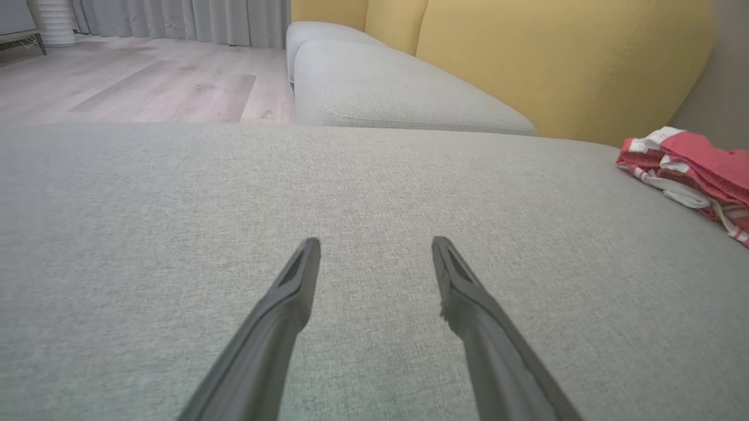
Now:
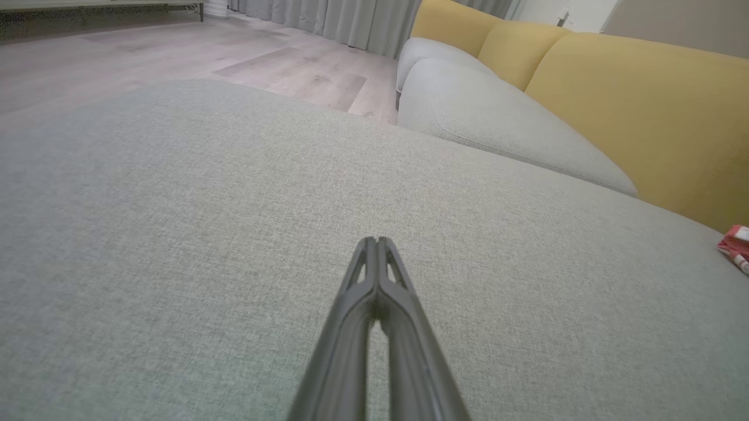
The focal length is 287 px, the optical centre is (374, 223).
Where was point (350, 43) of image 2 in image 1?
[230, 42]
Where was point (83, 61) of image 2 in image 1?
out of view
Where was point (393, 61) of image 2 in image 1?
[282, 51]
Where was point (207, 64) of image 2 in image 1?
[59, 102]
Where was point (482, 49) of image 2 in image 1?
[367, 21]
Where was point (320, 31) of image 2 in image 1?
[194, 36]
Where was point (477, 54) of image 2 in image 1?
[363, 26]
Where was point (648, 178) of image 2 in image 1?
[541, 112]
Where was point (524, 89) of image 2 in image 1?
[414, 53]
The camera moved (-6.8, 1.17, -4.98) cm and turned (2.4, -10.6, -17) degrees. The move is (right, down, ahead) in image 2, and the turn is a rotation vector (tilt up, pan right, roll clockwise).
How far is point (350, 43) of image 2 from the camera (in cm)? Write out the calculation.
Match in image 1: (230, 42)
Lens distortion: small
With the camera's turn undone = (230, 42) rotated by (-2.4, 10.6, 17) degrees = (345, 44)
Parallax in x = 345 - 350 = -5 px, too small to triangulate
Depth by eye ≈ 328.6 cm
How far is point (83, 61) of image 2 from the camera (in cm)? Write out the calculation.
Match in image 1: out of view, so can't triangulate
Depth by eye ≈ 117.7 cm
